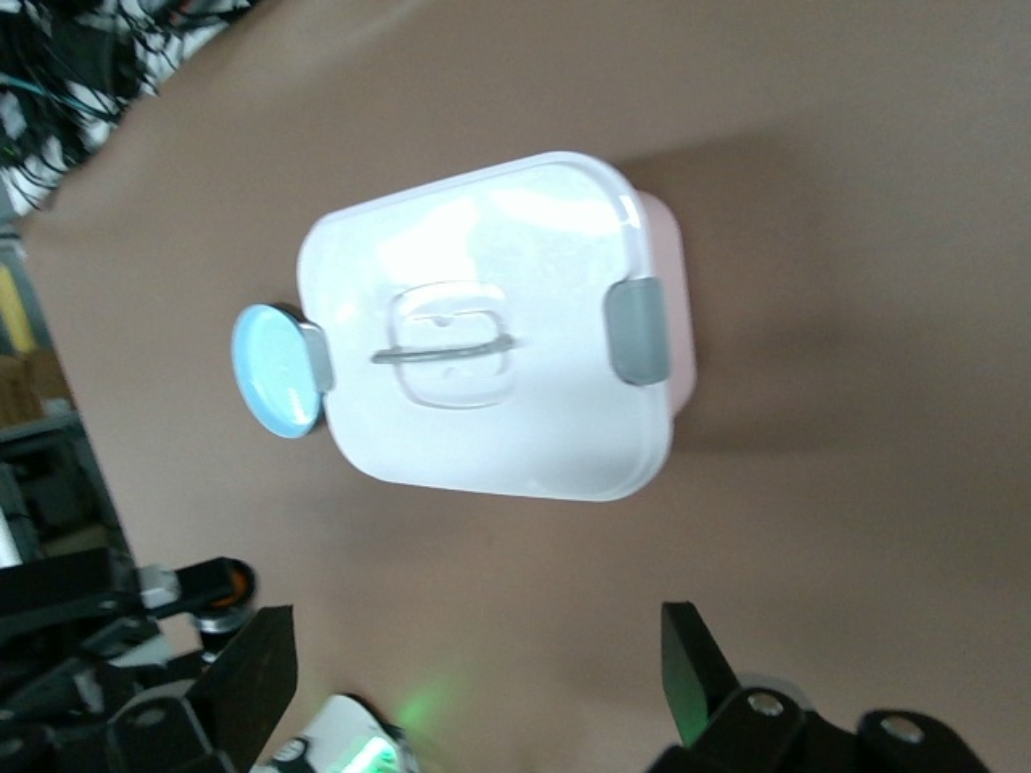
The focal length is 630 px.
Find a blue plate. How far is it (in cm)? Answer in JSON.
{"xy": [274, 371], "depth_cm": 86.1}
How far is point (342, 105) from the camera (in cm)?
67.7
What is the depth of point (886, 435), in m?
0.461
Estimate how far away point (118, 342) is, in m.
1.125
